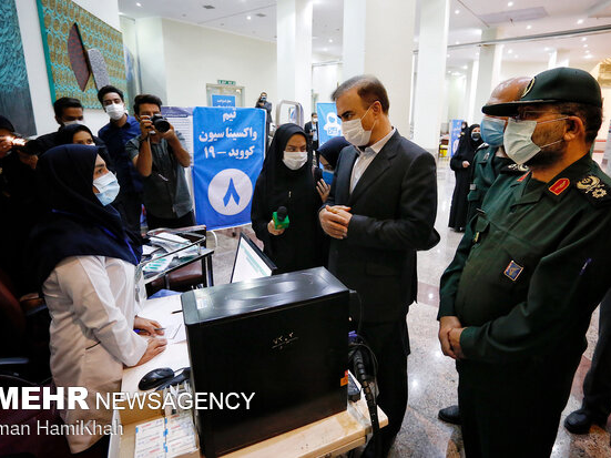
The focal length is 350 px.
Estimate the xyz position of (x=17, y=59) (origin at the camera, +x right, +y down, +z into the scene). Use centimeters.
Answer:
(-210, -123, 255)

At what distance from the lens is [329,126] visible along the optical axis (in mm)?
5050

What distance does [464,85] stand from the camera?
21590mm

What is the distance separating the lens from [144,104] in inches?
112

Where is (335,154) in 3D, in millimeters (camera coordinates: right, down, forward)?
(208, -514, 2390)

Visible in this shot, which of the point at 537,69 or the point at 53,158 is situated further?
the point at 537,69

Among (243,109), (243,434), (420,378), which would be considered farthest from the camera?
(243,109)

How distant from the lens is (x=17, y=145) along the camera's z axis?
6.94 feet

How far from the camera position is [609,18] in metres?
9.30

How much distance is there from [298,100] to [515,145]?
7.29m

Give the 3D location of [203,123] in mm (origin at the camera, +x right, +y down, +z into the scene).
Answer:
(-1073, -1109, 3657)

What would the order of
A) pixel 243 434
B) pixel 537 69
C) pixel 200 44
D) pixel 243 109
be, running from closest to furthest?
1. pixel 243 434
2. pixel 243 109
3. pixel 200 44
4. pixel 537 69

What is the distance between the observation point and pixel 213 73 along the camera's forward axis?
12.0 m

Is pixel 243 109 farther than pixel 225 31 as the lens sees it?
No

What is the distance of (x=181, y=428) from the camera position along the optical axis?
2.83 feet

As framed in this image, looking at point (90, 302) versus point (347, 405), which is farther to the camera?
point (90, 302)

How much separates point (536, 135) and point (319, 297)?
817 mm

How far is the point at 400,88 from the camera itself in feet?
10.2

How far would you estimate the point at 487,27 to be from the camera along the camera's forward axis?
10.9 meters

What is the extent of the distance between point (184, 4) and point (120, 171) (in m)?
8.40

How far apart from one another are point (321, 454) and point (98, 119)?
4507mm

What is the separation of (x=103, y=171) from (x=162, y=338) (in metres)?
0.73

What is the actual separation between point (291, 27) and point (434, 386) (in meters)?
7.57
